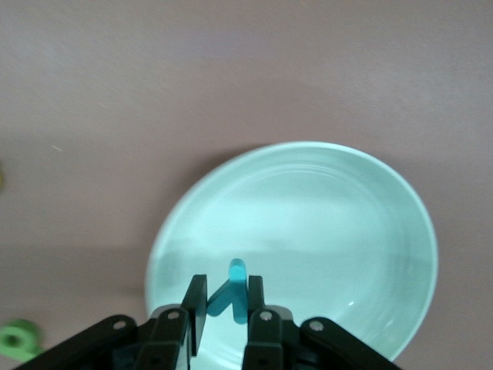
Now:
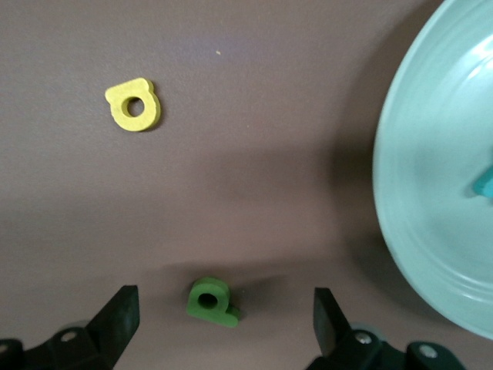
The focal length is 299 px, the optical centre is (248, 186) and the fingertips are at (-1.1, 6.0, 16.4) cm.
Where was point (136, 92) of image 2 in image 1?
out of view
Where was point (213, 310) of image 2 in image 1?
[17, 349]
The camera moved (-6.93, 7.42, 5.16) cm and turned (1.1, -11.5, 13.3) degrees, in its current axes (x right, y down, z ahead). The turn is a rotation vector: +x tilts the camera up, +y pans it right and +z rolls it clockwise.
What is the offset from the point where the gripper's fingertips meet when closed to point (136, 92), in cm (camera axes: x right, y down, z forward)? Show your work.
Same point in image 1: out of view, so can't triangulate
Depth: about 15.3 cm
Right of the camera = (x - centre x) * depth / focal length = (136 - 248) * 15.3 / 299 = -5.7 cm
Down from the camera = (y - centre y) * depth / focal length = (92 - 186) * 15.3 / 299 = -4.8 cm
From the fingertips = (right, down, depth) - fingertips = (-5.7, -4.8, 15.3) - (-1.1, 6.0, 16.4) = (-4.6, -10.8, -1.1) cm
If I closed now, would that point be between the fingertips? no
